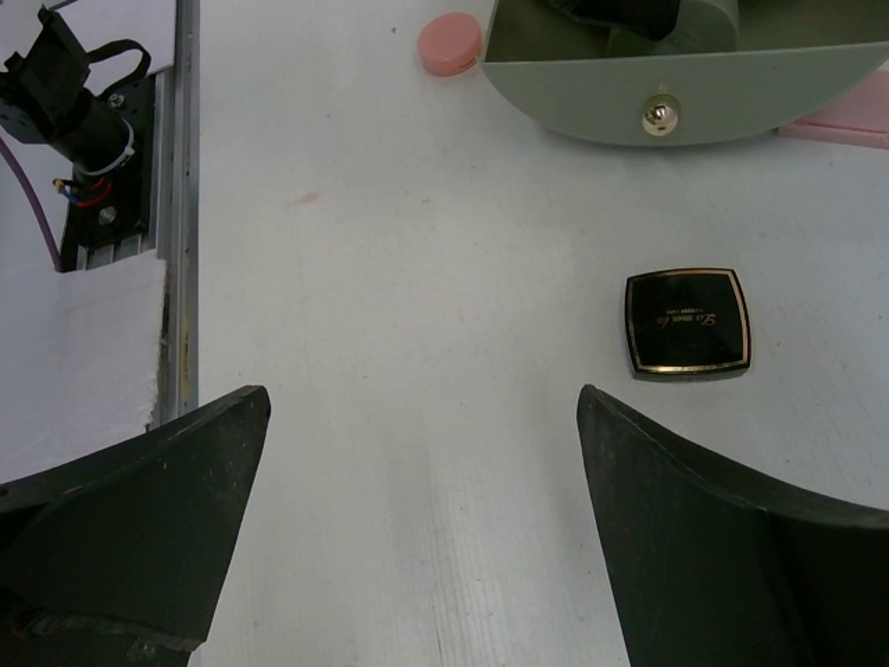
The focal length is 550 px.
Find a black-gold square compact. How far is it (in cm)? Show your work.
Position in the image: (686, 313)
Edge pixels: (627, 328), (747, 317)
Apparent size = √((747 − 627)² + (328 − 317)²) = 121 px
Actual size ≈ 6.6 cm
Depth = focal length × actual size / apparent size = 550 × 6.6 / 121 = 30.0 cm
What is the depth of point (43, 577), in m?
0.067
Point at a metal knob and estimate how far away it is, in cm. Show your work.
Position in the image: (661, 110)
Edge pixels: (661, 95), (661, 135)
Apparent size = 135 − 95 = 40 px
Actual size ≈ 2.4 cm
Depth = focal length × actual size / apparent size = 550 × 2.4 / 40 = 33.0 cm
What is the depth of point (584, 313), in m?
0.353
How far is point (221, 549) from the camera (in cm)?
12.1
